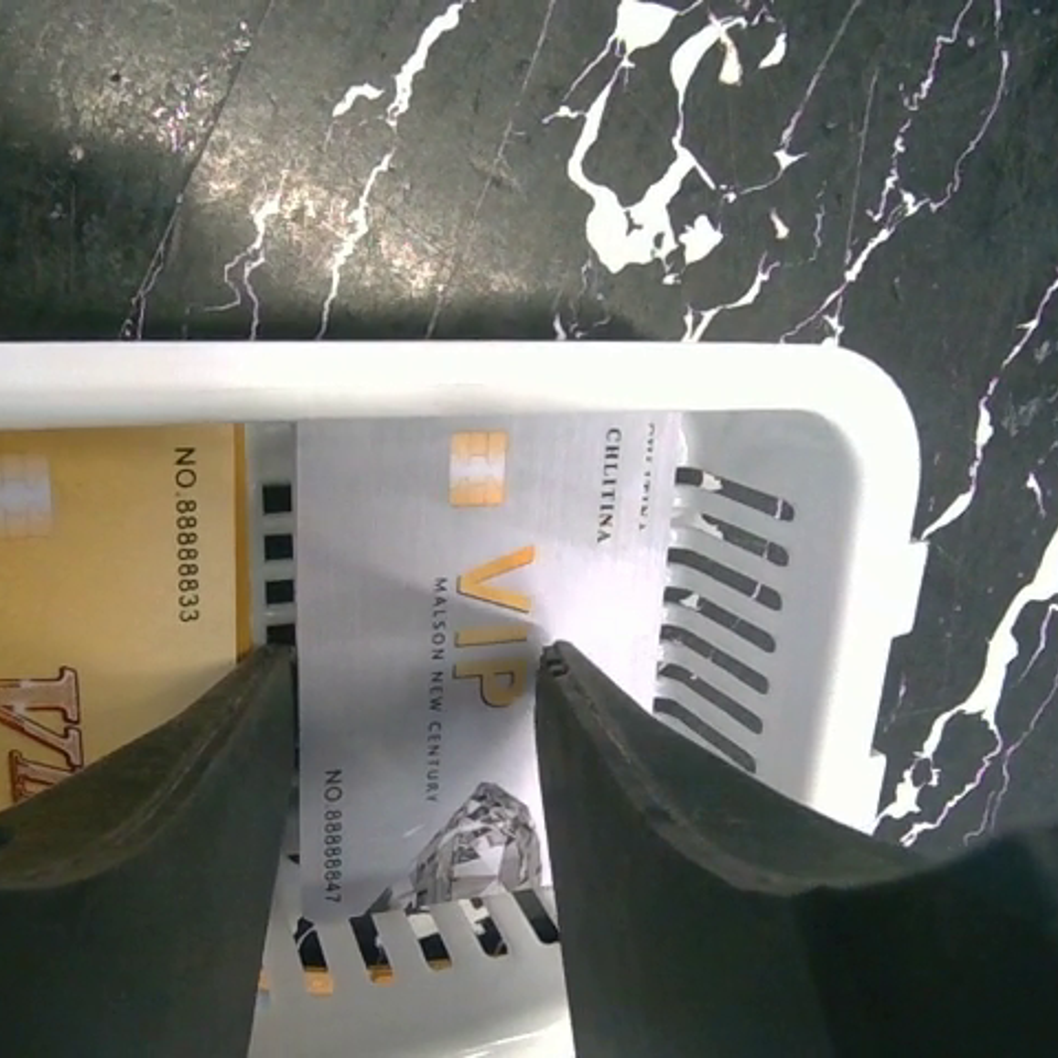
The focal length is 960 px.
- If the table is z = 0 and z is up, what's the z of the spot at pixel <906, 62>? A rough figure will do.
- 0.00 m
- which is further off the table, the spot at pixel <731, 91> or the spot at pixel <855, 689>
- the spot at pixel <855, 689>
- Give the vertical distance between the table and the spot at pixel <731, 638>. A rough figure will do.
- 0.02 m
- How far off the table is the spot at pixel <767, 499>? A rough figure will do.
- 0.02 m
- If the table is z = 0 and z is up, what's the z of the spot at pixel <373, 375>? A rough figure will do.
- 0.04 m
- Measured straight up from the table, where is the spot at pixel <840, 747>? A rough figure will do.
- 0.04 m
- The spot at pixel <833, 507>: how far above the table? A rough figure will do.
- 0.03 m
